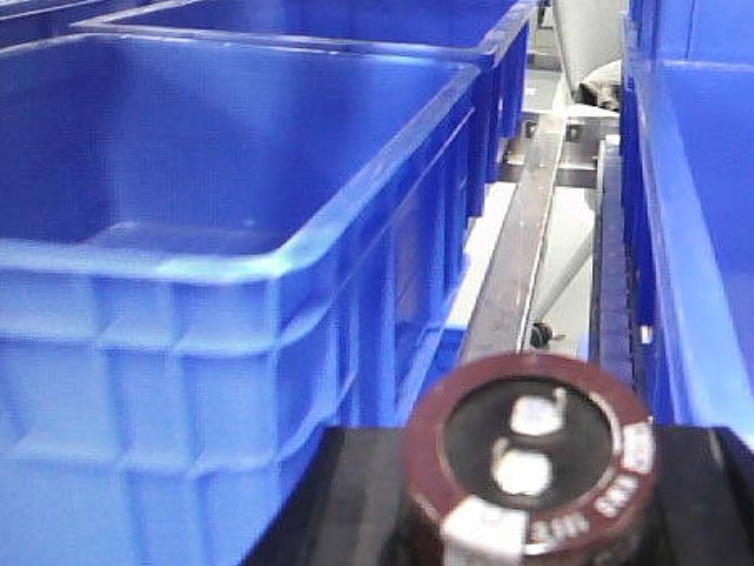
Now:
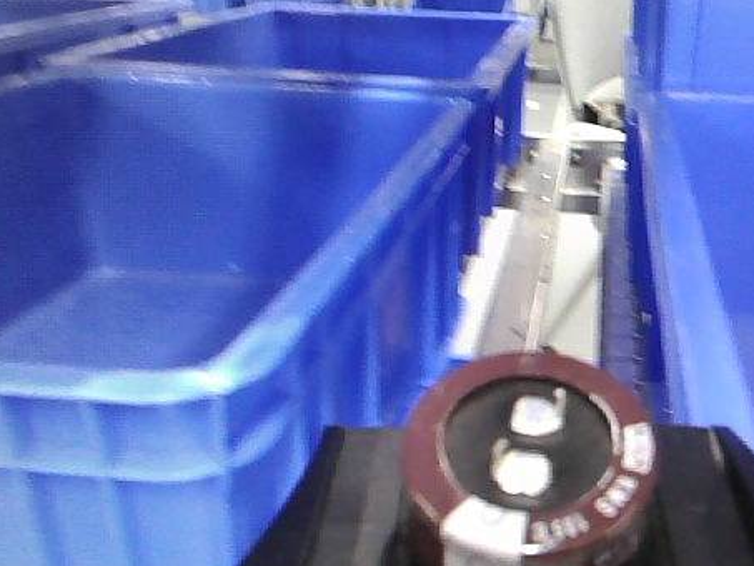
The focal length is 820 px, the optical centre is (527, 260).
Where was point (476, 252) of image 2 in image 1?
[480, 213]
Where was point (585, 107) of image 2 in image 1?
[582, 88]
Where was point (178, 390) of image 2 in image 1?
[242, 272]
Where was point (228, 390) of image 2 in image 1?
[282, 273]
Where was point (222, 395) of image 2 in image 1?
[276, 277]
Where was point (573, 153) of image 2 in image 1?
[571, 129]
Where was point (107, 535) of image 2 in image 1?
[170, 406]
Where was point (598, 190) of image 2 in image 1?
[594, 164]
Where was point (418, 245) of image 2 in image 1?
[430, 192]
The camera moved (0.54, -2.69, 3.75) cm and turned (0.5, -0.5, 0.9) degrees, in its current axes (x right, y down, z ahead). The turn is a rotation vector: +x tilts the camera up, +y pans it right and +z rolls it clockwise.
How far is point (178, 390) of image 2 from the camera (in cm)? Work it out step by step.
Match in image 1: (242, 272)
Lens distortion: small
With the camera's turn undone = (242, 272) rotated by (-0.5, 0.5, -0.9) degrees = (250, 284)
Shift in y = 284 - 390 = -106 px
Pixels from centre = 284 - 260 = 24 px
Depth = (focal length * move down - pixels from centre * move ahead) / shift = (820 * (-2.69) - 24 * 3.75) / (-106) = (-2205.8 - 90) / (-106) = -2295.8 / (-106) = 21.7 cm
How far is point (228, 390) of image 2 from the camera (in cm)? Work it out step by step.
Match in image 1: (282, 273)
Lens distortion: small
With the camera's turn undone = (282, 273) rotated by (-0.5, 0.5, -0.9) degrees = (290, 284)
Shift in y = 284 - 390 = -106 px
Pixels from centre = 284 - 260 = 24 px
Depth = (focal length * move down - pixels from centre * move ahead) / shift = (820 * (-2.69) - 24 * 3.75) / (-106) = (-2205.8 - 90) / (-106) = -2295.8 / (-106) = 21.7 cm
